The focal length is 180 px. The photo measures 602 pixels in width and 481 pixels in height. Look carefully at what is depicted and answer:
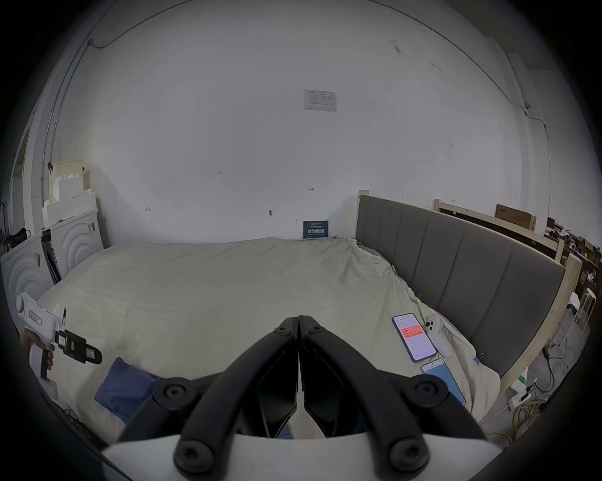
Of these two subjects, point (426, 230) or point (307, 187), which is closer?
point (426, 230)

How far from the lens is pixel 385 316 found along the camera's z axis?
0.47 meters

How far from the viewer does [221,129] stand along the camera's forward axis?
948 millimetres

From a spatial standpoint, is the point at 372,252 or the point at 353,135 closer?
the point at 372,252

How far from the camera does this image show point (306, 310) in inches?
20.62

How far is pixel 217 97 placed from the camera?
0.86m

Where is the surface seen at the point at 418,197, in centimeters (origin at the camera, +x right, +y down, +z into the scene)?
(99.1, -36.6, 126.7)

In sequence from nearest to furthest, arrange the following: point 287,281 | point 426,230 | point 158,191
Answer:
point 426,230 < point 287,281 < point 158,191

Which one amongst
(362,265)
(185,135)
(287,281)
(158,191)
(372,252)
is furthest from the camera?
(158,191)

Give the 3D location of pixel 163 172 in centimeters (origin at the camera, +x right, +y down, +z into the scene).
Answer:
(-99.0, -49.6, 96.6)

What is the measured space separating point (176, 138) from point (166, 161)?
175 millimetres

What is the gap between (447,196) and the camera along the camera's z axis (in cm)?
129.9

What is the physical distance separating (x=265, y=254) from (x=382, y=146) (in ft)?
3.66

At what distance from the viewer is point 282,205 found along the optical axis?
1166 mm

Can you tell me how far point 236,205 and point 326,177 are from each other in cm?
62.8

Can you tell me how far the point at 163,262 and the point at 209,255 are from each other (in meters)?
0.27

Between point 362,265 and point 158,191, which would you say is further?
point 158,191

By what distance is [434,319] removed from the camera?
0.37 meters

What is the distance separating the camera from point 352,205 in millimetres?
1221

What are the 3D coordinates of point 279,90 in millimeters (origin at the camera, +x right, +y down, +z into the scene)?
(-143, -1001, 906)

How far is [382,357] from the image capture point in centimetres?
34.7

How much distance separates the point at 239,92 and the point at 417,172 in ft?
4.83

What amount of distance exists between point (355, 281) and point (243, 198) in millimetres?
867
